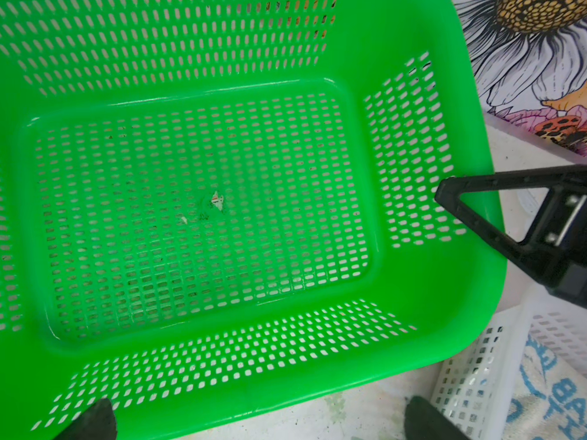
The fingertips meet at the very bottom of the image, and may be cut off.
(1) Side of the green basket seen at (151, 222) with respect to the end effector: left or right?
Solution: left
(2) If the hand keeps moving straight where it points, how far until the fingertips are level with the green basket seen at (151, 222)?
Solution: 18.3 centimeters
